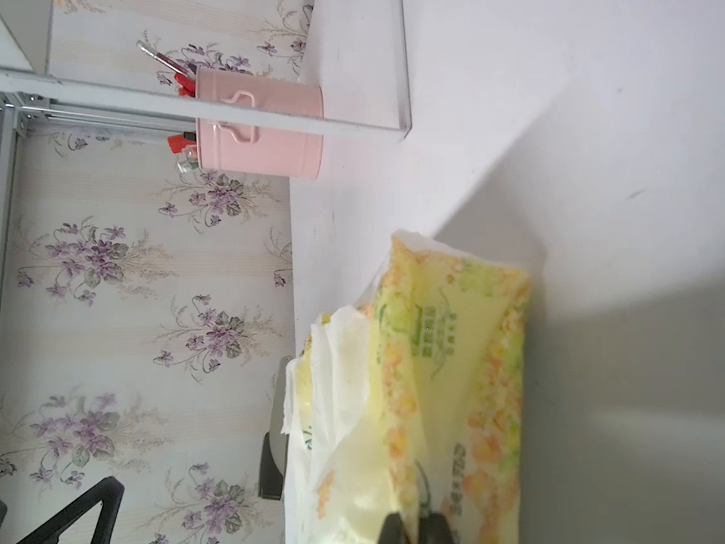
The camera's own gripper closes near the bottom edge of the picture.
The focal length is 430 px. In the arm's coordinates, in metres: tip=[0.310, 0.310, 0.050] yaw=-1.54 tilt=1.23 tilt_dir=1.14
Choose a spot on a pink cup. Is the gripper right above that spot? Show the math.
Pink cup: at (237, 148)
Where the gripper would land: (579, 498)
Gap right in the image ≈ -0.376 m
Gap up in the image ≈ 0.168 m
Image right, in the arm's axes = (cos(yaw), sin(yaw)) = (cos(-1.54), sin(-1.54)) = (0.031, -1.000)
Image up, in the arm's axes = (-sin(yaw), cos(yaw)) = (1.000, 0.031)
Move = gap right * image right + gap up * image up = -0.376 * (0.031, -1.000) + 0.168 * (1.000, 0.031) = (0.156, 0.381) m
Goal = tip + move = (0.310, 0.310) + (0.156, 0.381) = (0.466, 0.691) m
Distance to move = sqrt(0.156^2 + 0.381^2) = 0.412 m
Lined up (within 0.02 m)? 0.412 >= 0.02, so no
